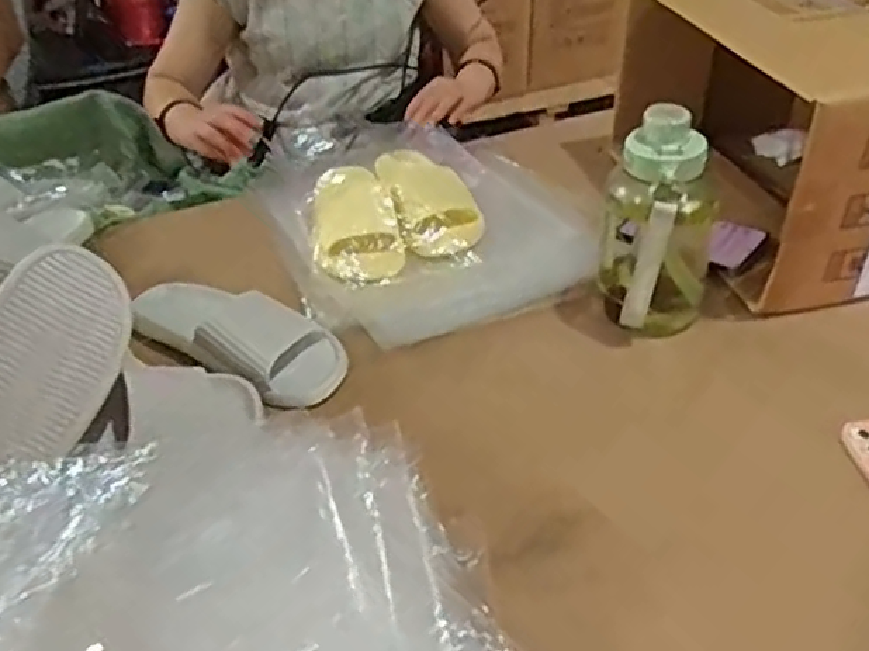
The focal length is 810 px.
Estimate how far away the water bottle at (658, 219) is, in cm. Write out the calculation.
Edge pixels: (670, 103), (649, 336)
Real size across the view: about 23.0 cm
Size in pixels = sqrt((670 - 649)^2 + (336 - 103)^2) = 234 px
Depth = focal length * real size / size in pixels = 810 * 23.0 / 234 = 79.6 cm
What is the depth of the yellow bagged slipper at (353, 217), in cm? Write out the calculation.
Edge pixels: (358, 165), (359, 284)
Real size across the view: about 14.6 cm
Size in pixels = sqrt((359 - 358)^2 + (284 - 165)^2) = 119 px
Depth = focal length * real size / size in pixels = 810 * 14.6 / 119 = 99.4 cm
